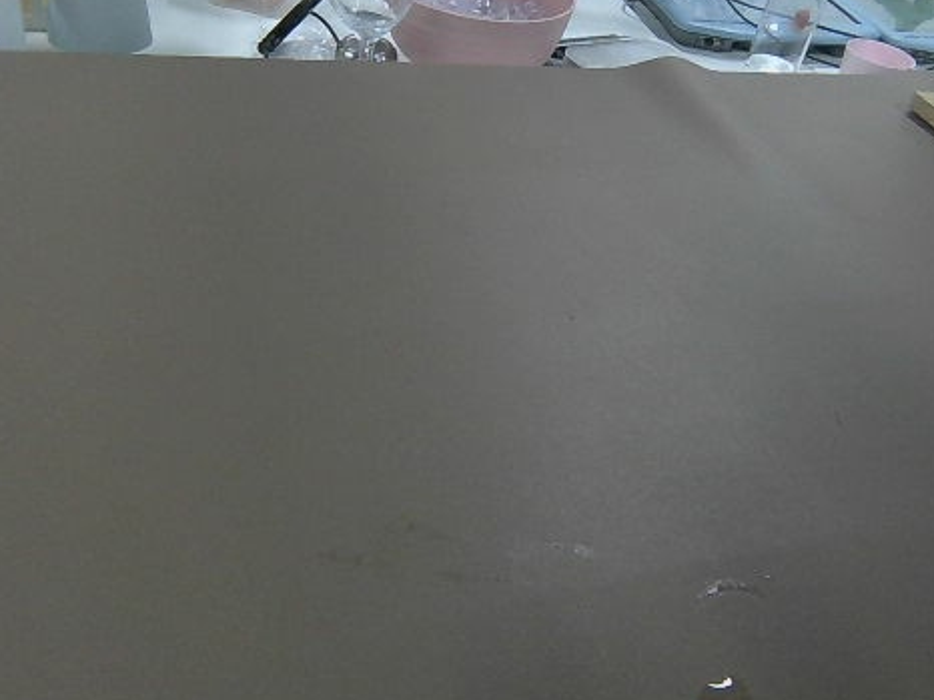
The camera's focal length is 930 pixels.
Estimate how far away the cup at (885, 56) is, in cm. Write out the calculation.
True span: about 7.4 cm
Edges: (842, 56), (912, 56)
Span in pixels = 912 - 842 = 70 px
Distance = focal length * true span / span in pixels = 930 * 7.4 / 70 = 98.3 cm
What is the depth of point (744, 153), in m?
0.703
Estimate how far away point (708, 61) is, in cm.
113.3
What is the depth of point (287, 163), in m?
0.579
